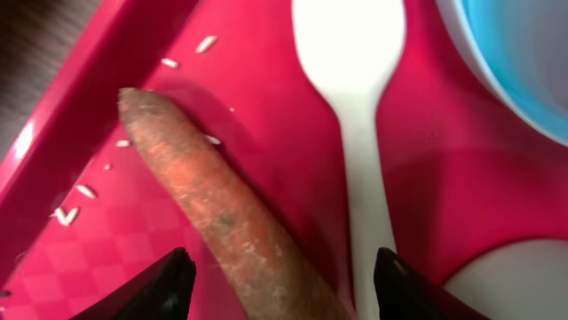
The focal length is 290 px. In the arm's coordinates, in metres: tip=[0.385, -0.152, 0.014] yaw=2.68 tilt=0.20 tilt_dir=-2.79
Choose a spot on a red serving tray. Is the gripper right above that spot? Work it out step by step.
Red serving tray: pixel (476, 172)
Spot straight below the gripper: (281, 263)
Error right in the image ≈ 0.080 m
Error up in the image ≈ 0.023 m
Image right, in the arm's axes = (cos(yaw), sin(yaw)) = (cos(2.68), sin(2.68)) = (-0.895, 0.445)
Image up, in the arm's axes = (-sin(yaw), cos(yaw)) = (-0.445, -0.895)
Move = error right × image right + error up × image up = 0.080 × (-0.895, 0.445) + 0.023 × (-0.445, -0.895) = (-0.082, 0.015) m
New position = tip + move = (0.385, -0.152) + (-0.082, 0.015) = (0.303, -0.137) m
Distance to move = √((-0.082)² + 0.015²) = 0.083 m
Lined up (within 0.02 m)? 0.083 ≥ 0.02, so no
